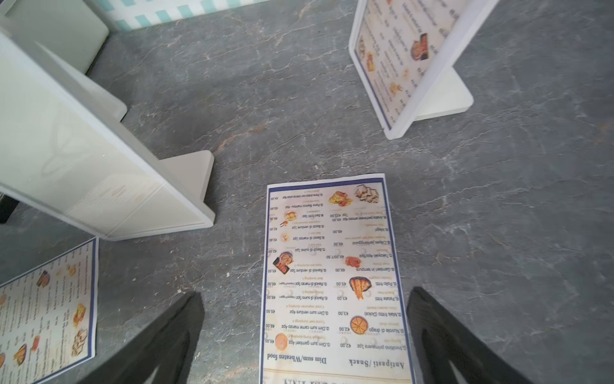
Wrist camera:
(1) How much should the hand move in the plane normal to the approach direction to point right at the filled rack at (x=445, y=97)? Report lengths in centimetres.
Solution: Right: 17.5 cm, then up: 6.1 cm.
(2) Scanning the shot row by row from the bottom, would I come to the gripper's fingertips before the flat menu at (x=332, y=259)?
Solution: Yes.
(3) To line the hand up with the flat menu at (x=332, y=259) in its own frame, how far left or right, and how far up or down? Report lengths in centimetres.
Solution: Right: 3.2 cm, then down: 8.4 cm.
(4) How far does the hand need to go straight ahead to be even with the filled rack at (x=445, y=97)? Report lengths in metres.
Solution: 0.222 m.
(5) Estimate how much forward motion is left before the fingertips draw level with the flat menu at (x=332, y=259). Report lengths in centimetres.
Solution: 11.6 cm.
